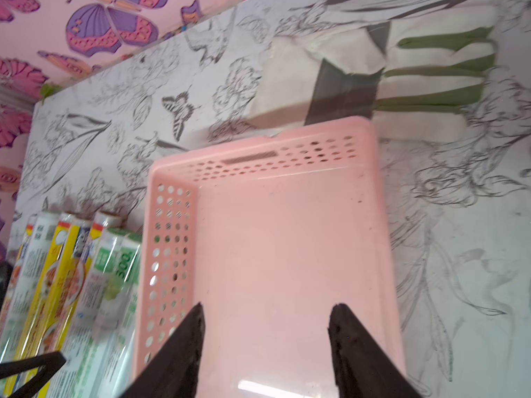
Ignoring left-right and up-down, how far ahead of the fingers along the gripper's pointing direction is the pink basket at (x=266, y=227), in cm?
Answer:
17.8 centimetres
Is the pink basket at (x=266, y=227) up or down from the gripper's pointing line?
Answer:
Down
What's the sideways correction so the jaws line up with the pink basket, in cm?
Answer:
Left 0.5 centimetres
